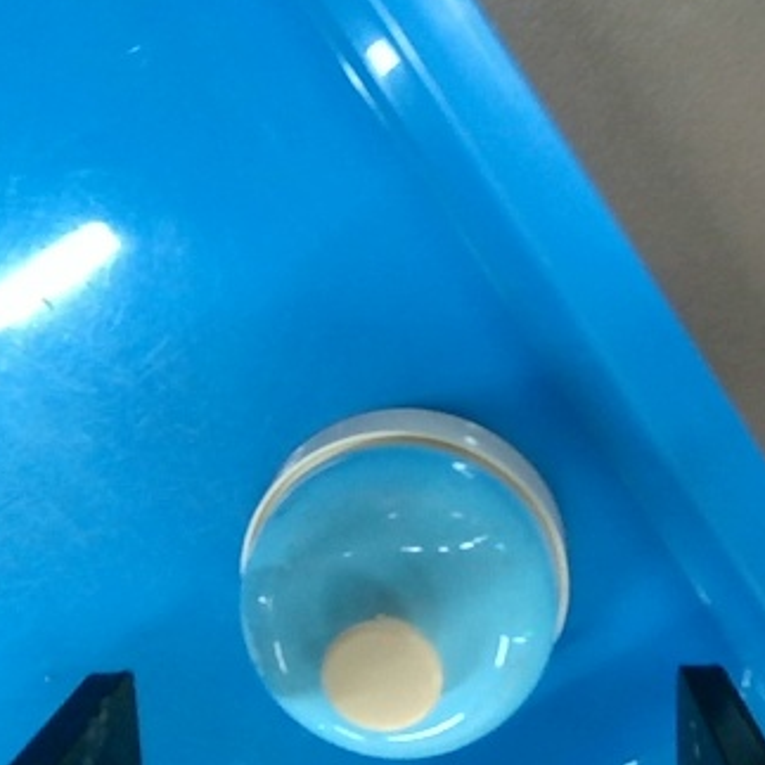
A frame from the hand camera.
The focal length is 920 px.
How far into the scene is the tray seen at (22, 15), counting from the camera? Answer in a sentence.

Looking through the camera, the tray is about 6.7 inches away.

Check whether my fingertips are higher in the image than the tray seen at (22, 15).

No.

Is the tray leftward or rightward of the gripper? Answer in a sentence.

Relative to the end effector, the tray falls on the left.

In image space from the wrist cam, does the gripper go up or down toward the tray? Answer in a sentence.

The gripper, to aim squarely at the tray, must move in the image up.

